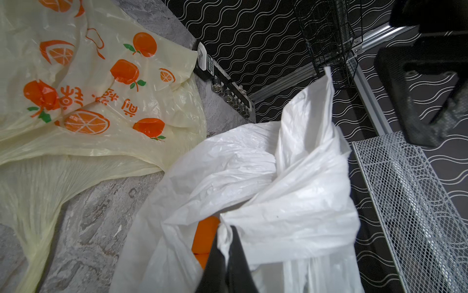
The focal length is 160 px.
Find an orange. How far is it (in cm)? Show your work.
Location: (88, 122)
Endpoints: (85, 133), (88, 111)
Size in pixels = sqrt((88 - 85)^2 + (133 - 111)^2) = 22 px
True size: about 3.2 cm
Distance from the camera = focal length * true size / size in pixels = 160 * 3.2 / 22 = 23.3 cm
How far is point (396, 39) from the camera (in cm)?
54.8
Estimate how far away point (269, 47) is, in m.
0.632
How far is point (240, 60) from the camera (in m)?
0.679
